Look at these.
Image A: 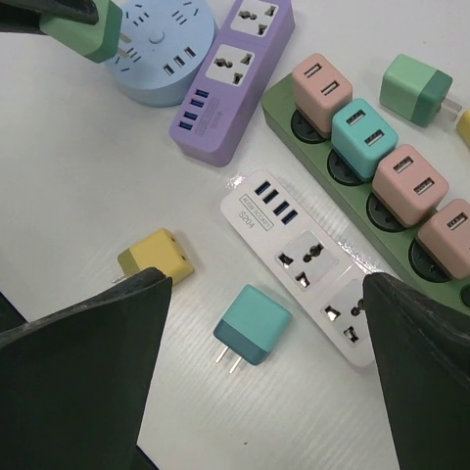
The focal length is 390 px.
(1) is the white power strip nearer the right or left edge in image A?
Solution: Right
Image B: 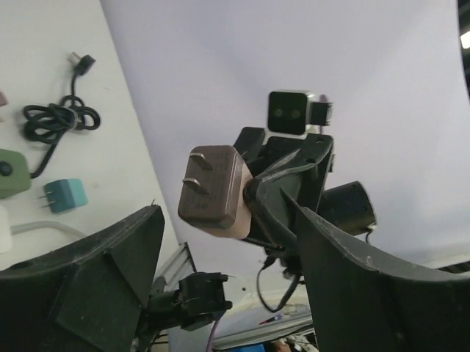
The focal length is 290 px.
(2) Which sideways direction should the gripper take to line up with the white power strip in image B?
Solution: Left
